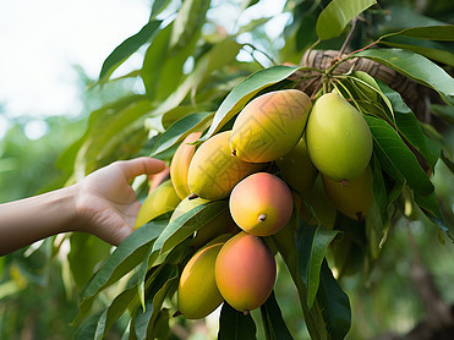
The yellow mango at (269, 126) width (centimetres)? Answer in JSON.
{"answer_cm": 7.5}
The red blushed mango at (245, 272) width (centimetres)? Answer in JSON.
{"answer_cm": 7.1}
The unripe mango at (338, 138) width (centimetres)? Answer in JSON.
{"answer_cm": 7.6}
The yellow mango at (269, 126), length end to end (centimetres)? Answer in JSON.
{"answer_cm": 11.3}
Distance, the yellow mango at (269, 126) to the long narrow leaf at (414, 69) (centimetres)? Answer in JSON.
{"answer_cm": 21.3}
